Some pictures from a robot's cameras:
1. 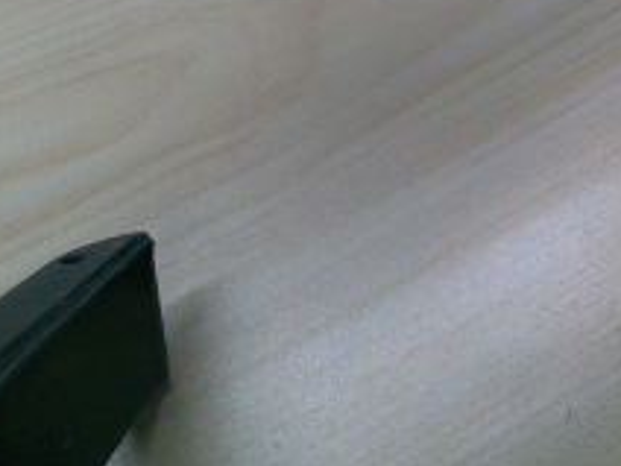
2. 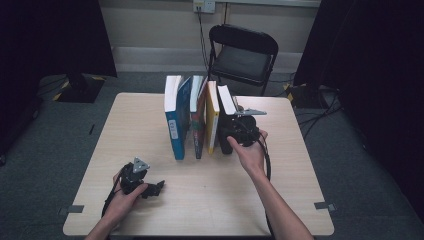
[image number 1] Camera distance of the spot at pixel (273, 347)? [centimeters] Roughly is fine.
10
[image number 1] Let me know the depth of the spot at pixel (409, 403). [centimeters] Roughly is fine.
10
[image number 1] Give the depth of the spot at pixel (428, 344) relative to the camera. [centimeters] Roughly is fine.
10
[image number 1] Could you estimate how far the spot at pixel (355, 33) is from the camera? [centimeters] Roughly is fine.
13
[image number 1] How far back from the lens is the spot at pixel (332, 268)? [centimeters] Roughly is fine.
11
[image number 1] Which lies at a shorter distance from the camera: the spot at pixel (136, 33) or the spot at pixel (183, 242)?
spot at pixel (183, 242)
